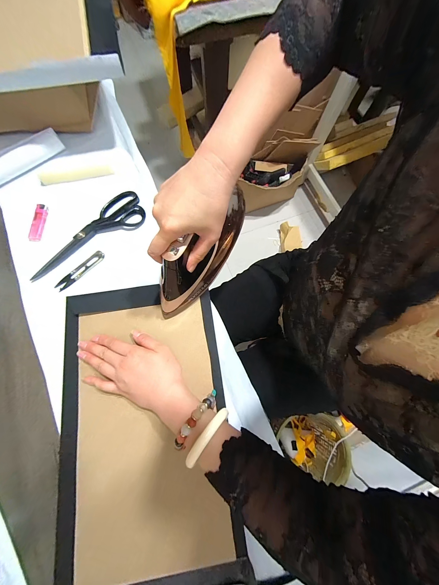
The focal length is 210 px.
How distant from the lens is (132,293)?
0.374 meters

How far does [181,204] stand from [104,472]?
377mm

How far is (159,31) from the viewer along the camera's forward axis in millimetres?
634

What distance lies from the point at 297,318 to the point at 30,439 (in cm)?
46.5

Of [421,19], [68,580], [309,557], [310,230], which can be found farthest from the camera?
[310,230]

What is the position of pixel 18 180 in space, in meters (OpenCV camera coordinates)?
(-0.419, -0.233, 0.434)

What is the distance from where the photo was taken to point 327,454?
793 mm

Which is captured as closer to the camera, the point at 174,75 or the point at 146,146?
the point at 174,75

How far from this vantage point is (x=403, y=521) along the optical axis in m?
0.172

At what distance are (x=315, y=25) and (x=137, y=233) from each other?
364 mm

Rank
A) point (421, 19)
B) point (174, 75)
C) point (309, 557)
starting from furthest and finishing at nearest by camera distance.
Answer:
1. point (174, 75)
2. point (309, 557)
3. point (421, 19)

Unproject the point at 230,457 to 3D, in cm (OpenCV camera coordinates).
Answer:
(1.3, 19.2, 24.2)

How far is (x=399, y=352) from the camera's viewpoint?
181 millimetres

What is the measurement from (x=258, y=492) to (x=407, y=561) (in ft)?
0.389

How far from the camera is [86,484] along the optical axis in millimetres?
287

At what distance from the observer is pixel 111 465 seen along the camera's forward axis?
298mm

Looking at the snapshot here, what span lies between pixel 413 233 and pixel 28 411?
536mm

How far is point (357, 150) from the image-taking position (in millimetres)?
1067

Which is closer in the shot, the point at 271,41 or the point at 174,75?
the point at 271,41

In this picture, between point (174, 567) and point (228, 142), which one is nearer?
point (228, 142)

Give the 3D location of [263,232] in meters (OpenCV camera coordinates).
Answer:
(0.265, -0.359, 1.249)

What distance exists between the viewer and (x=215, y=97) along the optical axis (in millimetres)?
876

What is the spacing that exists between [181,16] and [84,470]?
1077 millimetres
